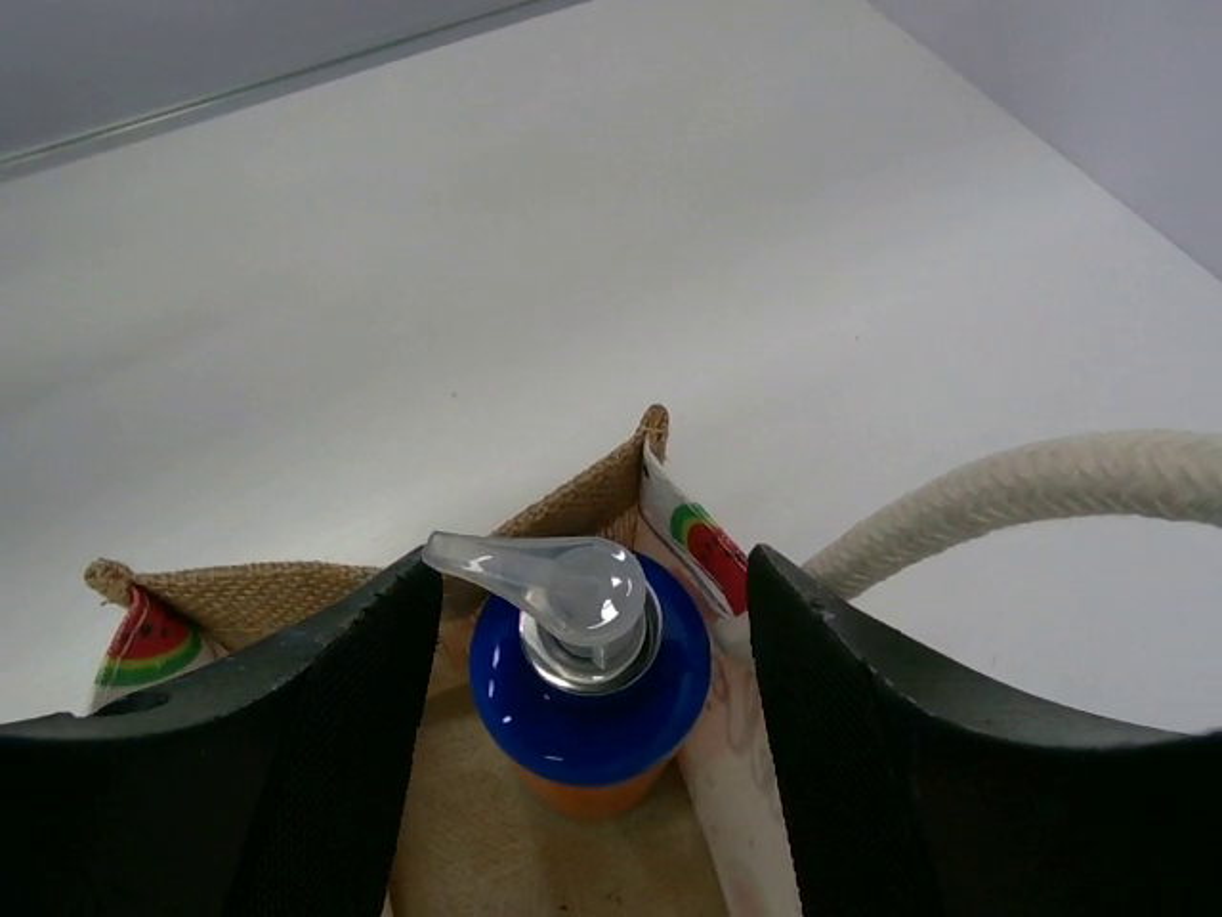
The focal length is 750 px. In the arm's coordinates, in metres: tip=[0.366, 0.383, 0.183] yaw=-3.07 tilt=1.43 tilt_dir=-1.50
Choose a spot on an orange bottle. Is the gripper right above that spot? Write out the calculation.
Orange bottle: pixel (590, 673)
Spot straight below the gripper: (592, 566)
Offset right in the image ≈ 0.001 m
Offset up in the image ≈ -0.017 m
Image right, in the arm's axes = (cos(yaw), sin(yaw)) = (cos(-3.07), sin(-3.07)) = (-0.997, -0.072)
Image up, in the arm's axes = (-sin(yaw), cos(yaw)) = (0.072, -0.997)
Move = offset right · image right + offset up · image up = 0.001 · (-0.997, -0.072) + (-0.017) · (0.072, -0.997) = (-0.002, 0.017) m
Goal = tip + move = (0.366, 0.383) + (-0.002, 0.017) = (0.364, 0.400) m
Length of the move = √((-0.002)² + 0.017²) = 0.017 m
Lined up (within 0.02 m)? 0.017 < 0.02, so yes
